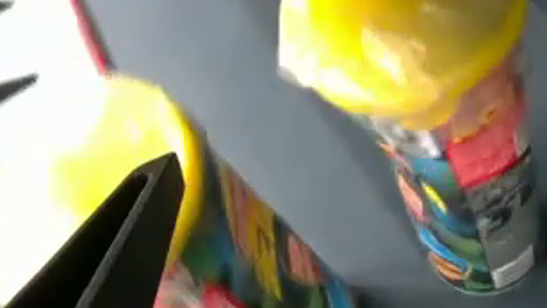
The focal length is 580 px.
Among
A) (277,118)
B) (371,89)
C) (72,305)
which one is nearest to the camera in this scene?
(72,305)

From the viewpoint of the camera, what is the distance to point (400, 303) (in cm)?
32.8

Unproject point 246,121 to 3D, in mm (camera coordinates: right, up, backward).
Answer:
(-18, 24, -445)

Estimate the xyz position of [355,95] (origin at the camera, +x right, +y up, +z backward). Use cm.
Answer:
(2.2, 1.6, -15.7)

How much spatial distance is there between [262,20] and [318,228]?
0.200 metres

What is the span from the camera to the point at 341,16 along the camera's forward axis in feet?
0.530

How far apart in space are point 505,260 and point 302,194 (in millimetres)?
161

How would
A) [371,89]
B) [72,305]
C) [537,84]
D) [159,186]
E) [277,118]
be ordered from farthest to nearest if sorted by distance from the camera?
[277,118], [537,84], [371,89], [159,186], [72,305]

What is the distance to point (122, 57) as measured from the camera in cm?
53.4

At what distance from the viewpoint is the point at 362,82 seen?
156 mm

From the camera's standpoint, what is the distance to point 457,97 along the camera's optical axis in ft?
0.497

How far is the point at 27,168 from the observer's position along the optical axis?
0.588 feet

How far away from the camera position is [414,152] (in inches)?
6.99

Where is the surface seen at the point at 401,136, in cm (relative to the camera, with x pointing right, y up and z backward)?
(3.8, 0.5, -16.9)

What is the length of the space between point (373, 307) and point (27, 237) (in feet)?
0.720

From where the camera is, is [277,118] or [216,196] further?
[277,118]

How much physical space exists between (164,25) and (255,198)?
1.114 ft

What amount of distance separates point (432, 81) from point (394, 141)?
3.3 centimetres

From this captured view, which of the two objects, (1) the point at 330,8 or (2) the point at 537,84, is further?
(2) the point at 537,84

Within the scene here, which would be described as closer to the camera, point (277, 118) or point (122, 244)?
point (122, 244)

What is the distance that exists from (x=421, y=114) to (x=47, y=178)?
4.22 inches

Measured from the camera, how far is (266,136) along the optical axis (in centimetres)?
43.1

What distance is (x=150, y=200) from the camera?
0.111m
